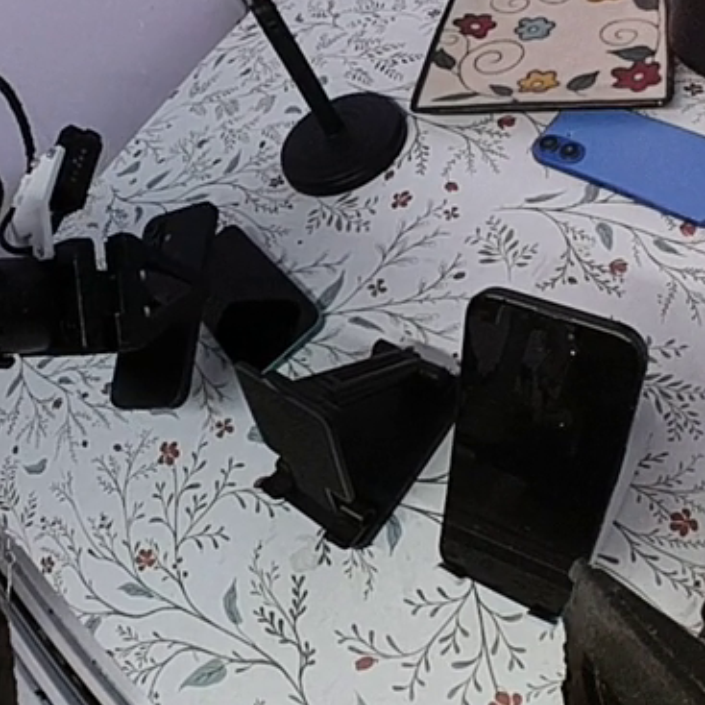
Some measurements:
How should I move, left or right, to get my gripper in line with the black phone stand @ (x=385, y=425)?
right

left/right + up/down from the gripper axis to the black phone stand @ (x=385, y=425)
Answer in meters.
0.058 m to the right, then 0.129 m down

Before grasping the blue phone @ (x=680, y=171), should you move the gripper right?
yep

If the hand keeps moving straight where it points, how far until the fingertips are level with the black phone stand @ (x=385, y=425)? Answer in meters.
about 0.222 m

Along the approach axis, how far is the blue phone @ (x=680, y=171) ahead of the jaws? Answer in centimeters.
about 29.9 cm

